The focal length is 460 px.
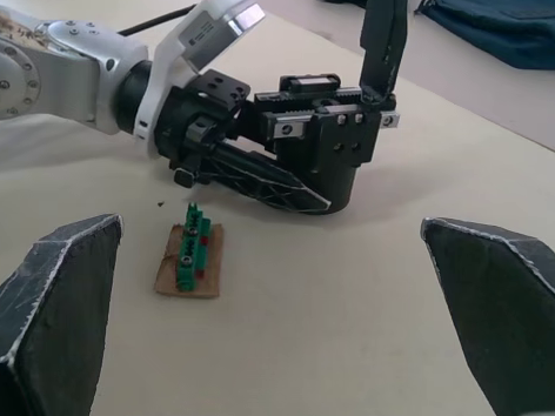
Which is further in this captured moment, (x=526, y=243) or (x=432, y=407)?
(x=432, y=407)

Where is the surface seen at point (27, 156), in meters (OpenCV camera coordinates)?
(-0.164, -0.033, 0.293)

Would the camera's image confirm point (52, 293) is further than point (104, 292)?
No

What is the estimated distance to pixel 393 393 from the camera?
7.63 inches

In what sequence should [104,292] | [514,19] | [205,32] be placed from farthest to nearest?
[514,19] > [205,32] > [104,292]

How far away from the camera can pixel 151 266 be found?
0.232m

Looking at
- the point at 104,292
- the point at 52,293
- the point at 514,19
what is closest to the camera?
the point at 52,293

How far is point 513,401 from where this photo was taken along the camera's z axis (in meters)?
0.078

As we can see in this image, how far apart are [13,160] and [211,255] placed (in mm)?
156

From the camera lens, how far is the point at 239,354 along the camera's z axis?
0.200m

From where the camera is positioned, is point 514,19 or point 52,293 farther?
point 514,19

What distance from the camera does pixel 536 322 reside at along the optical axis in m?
0.072

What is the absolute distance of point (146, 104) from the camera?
252 mm

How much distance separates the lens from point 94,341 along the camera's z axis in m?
0.083

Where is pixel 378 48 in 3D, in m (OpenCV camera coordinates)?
(0.052, -0.082, 0.237)

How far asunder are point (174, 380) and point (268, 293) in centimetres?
6.2

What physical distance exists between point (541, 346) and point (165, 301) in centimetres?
17.3

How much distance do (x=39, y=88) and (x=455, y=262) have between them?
252 mm

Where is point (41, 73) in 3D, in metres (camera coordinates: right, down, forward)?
(-0.136, -0.077, 0.253)

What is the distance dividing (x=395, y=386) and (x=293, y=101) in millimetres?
145

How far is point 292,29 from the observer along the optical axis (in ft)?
1.819

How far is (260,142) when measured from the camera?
0.863 feet

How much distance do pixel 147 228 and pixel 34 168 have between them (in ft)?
0.315
